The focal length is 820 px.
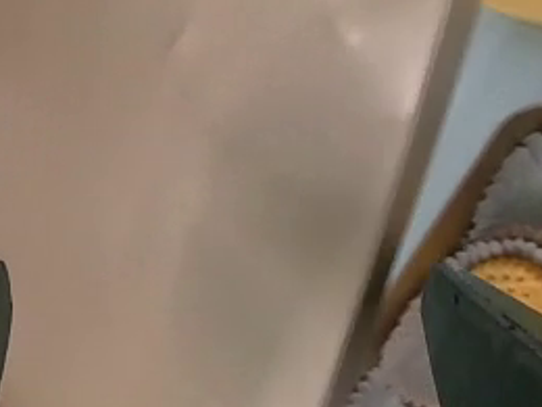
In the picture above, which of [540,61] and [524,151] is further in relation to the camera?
[540,61]

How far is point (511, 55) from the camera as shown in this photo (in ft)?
1.21

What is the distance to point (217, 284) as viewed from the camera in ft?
0.56

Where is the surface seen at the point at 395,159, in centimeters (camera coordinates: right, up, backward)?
(2.1, 0.8, -14.0)

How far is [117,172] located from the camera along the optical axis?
191 mm

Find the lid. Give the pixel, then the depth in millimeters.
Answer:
(171,138), 178 millimeters

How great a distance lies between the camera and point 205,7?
16.6 centimetres

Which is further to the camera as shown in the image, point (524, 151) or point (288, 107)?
point (524, 151)

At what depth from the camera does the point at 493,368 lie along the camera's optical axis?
0.377 ft

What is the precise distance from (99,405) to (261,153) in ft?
0.28

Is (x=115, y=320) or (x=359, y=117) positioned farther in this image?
(x=115, y=320)

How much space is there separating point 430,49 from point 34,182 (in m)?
0.12

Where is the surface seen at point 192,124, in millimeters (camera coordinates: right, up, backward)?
(-17, 17, -172)

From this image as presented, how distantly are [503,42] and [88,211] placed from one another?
240mm

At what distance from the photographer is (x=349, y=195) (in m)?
0.15

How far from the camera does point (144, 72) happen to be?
0.595 ft

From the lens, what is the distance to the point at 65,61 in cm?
20.1
